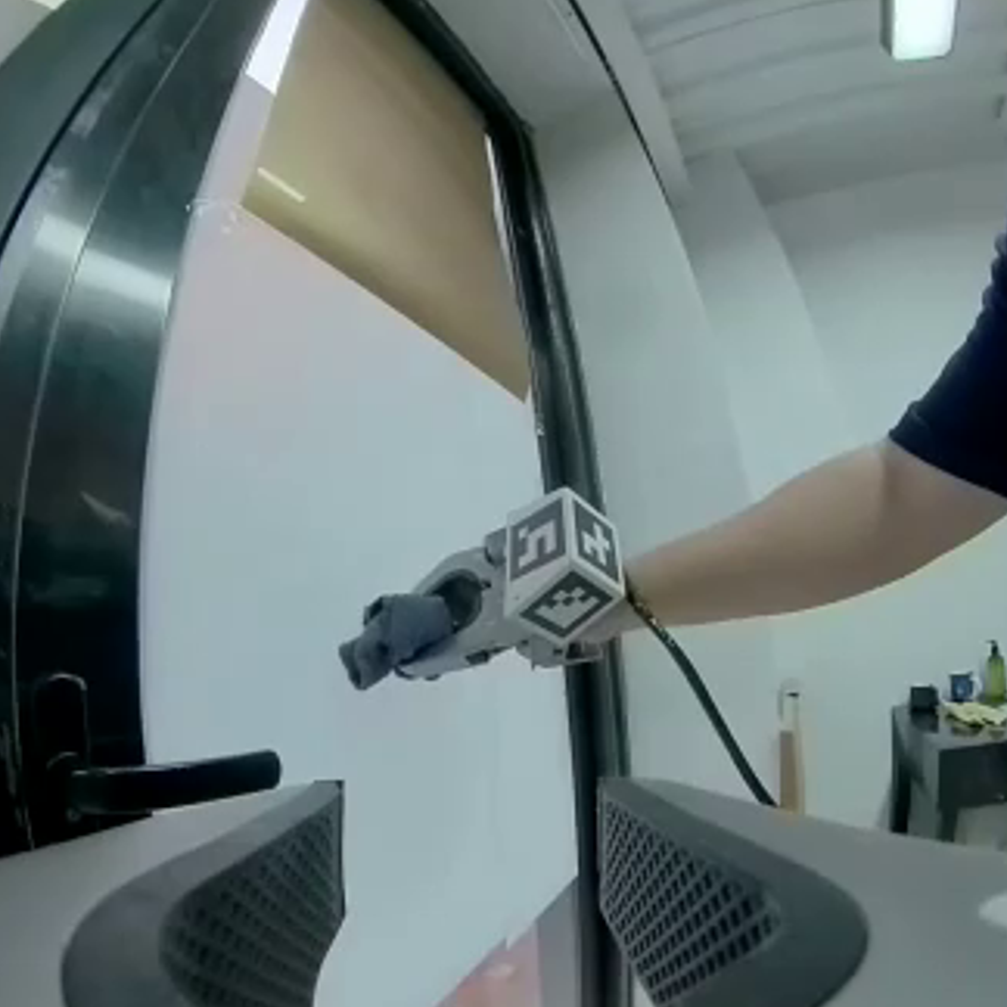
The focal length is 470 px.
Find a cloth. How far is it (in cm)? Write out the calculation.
Location: (399, 629)
Opposite edges: (343, 664), (448, 597)
Apparent size = sqrt((448 - 343)^2 + (664 - 597)^2) = 125 px
Actual size ≈ 10.4 cm
Distance from the camera = focal length * actual size / apparent size = 470 * 10.4 / 125 = 39.1 cm
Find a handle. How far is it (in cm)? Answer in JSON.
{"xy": [163, 784], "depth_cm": 20.9}
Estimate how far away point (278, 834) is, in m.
0.070
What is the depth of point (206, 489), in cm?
31.8
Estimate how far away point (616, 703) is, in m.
0.838
